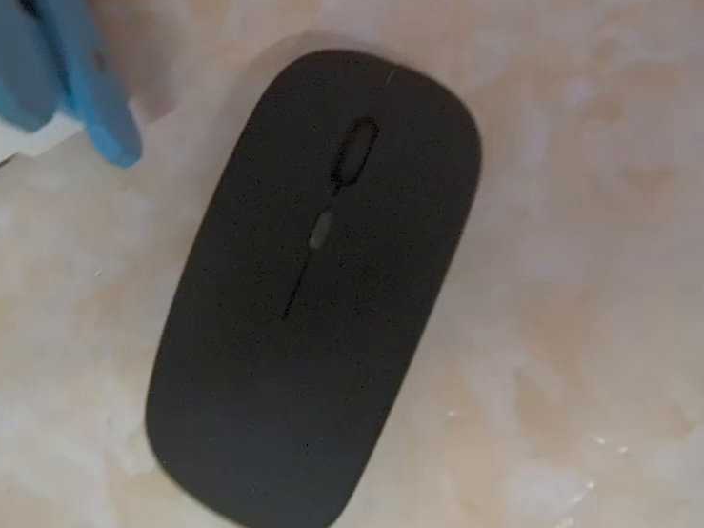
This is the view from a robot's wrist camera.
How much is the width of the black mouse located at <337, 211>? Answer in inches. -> Around 2.3 in.
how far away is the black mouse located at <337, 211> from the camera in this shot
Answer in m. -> Around 0.151 m.
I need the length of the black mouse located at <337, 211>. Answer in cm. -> Around 11.1 cm.
